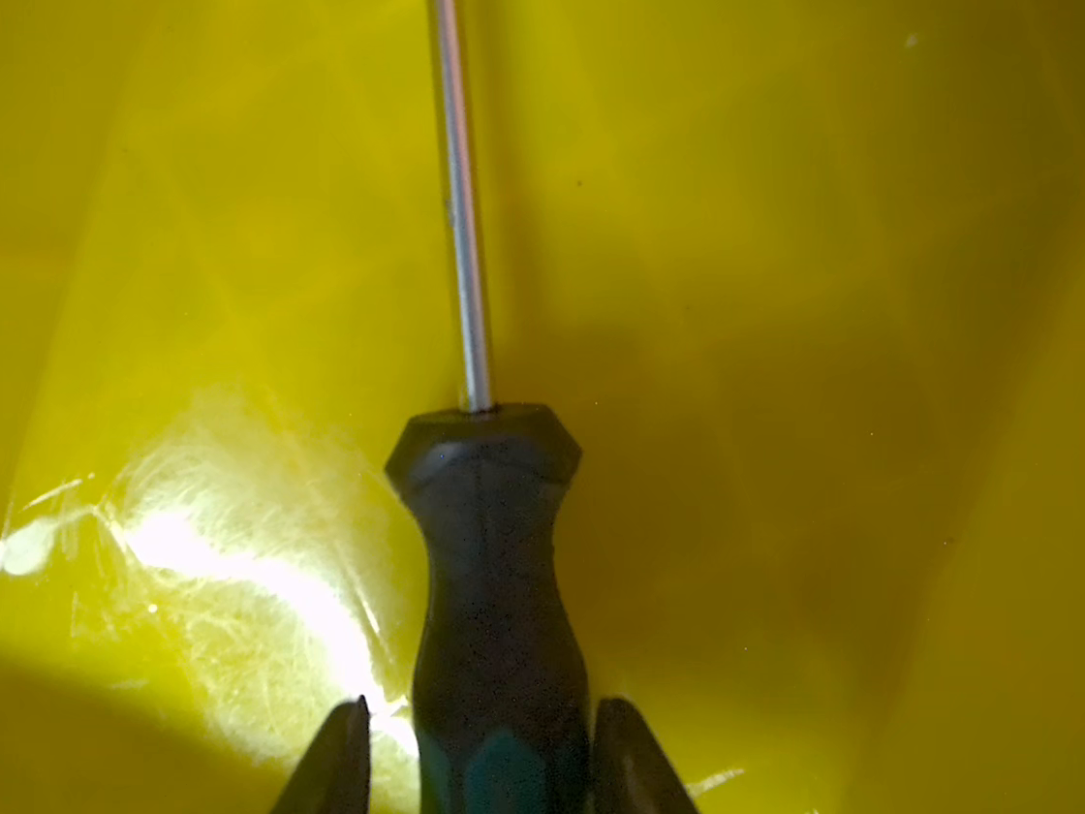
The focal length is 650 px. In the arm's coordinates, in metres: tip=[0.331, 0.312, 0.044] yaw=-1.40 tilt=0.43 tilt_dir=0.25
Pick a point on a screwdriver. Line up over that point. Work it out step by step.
Screwdriver: pixel (501, 568)
Spot straight below the gripper: (479, 724)
Error right in the picture ~ 0.003 m
Error up in the picture ~ 0.024 m
Picture right, in the arm's axes = (cos(yaw), sin(yaw)) = (cos(-1.40), sin(-1.40)) = (0.170, -0.985)
Picture up, in the arm's axes = (-sin(yaw), cos(yaw)) = (0.985, 0.170)
Move = error right * picture right + error up * picture up = 0.003 * (0.170, -0.985) + 0.024 * (0.985, 0.170) = (0.024, 0.001) m
Target = tip + move = (0.331, 0.312) + (0.024, 0.001) = (0.355, 0.313) m
Distance to move = sqrt(0.024**2 + 0.001**2) = 0.024 m
Already lined up (within 0.02 m)? 0.024 >= 0.02, so no
